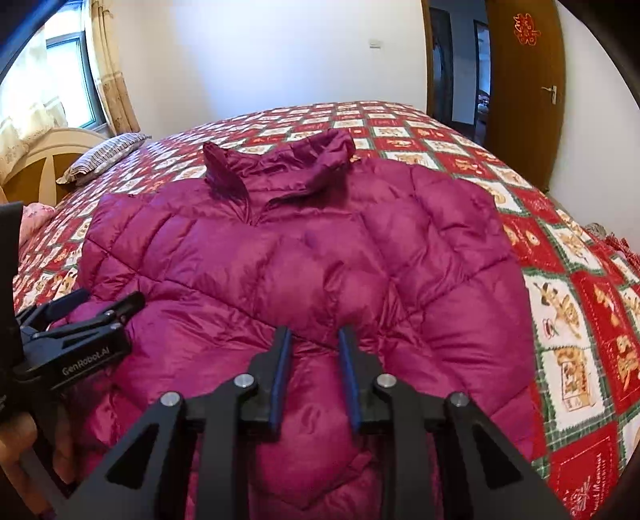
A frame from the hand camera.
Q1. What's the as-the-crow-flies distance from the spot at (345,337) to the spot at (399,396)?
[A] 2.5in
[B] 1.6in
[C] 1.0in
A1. B

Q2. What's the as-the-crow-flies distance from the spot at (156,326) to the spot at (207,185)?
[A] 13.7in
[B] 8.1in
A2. B

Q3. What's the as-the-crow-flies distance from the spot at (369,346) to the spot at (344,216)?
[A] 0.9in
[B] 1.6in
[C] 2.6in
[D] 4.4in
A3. D

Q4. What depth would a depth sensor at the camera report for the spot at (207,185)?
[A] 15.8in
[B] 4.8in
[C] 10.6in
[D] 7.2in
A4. C

